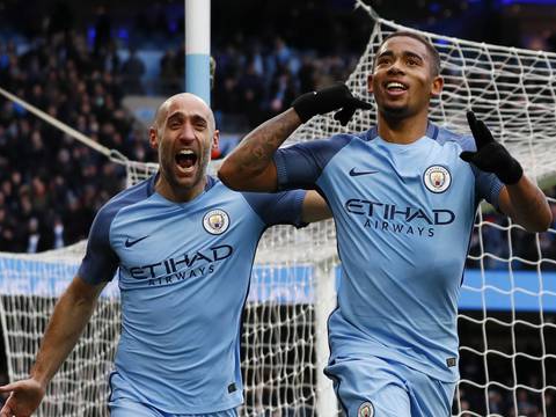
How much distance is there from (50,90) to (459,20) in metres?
16.6

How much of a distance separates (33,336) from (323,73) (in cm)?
2674

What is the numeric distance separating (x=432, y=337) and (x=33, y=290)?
1546 centimetres

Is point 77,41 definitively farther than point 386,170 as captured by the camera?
Yes

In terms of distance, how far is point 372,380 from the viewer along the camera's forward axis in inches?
336

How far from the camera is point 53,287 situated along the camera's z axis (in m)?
23.8

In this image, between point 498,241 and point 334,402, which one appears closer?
point 334,402

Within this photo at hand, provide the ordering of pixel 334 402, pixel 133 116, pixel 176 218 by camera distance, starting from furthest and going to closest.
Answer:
pixel 133 116, pixel 334 402, pixel 176 218

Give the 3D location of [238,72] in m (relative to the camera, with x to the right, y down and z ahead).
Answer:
(-0.71, -2.41, 47.96)

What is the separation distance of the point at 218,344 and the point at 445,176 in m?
1.51

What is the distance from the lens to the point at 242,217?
10.3 m

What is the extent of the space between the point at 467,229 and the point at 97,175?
3070cm

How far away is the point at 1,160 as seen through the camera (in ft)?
130

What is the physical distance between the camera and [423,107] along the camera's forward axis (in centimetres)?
902

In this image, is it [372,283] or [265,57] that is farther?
[265,57]

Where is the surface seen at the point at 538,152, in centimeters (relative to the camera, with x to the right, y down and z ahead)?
(151, -33, 1565)

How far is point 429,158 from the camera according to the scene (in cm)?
896

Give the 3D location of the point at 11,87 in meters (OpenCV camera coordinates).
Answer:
(-4.38, -1.98, 44.31)

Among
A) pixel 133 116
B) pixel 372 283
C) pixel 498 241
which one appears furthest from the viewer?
pixel 133 116

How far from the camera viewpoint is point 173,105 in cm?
1011

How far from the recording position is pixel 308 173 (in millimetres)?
9118

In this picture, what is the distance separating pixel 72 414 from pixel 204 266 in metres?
12.2

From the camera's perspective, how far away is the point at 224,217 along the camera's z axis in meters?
10.2
